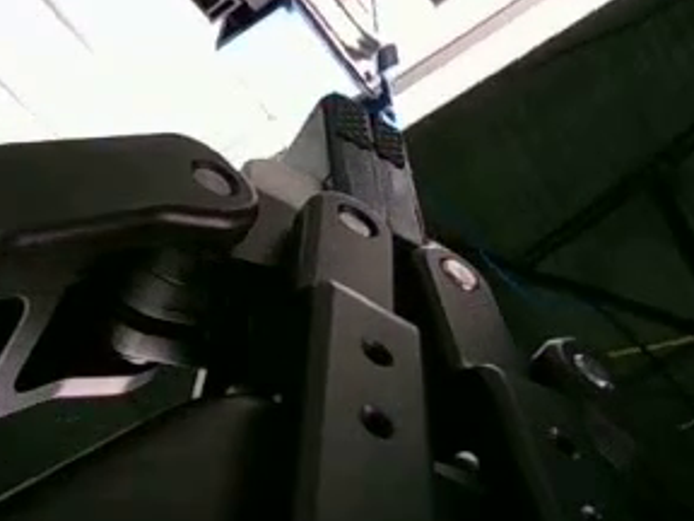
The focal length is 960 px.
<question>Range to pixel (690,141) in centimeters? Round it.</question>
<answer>Approximately 133 centimetres</answer>
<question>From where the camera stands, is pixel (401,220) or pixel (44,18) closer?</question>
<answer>Pixel (401,220)</answer>
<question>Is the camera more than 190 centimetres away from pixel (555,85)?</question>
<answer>No</answer>
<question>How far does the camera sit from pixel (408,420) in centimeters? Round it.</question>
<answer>Approximately 9 centimetres</answer>
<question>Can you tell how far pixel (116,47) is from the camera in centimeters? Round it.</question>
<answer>Approximately 37 centimetres</answer>
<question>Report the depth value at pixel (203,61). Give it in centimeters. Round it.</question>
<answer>Approximately 38 centimetres</answer>
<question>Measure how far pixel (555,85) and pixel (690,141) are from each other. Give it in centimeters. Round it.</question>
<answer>Approximately 21 centimetres</answer>
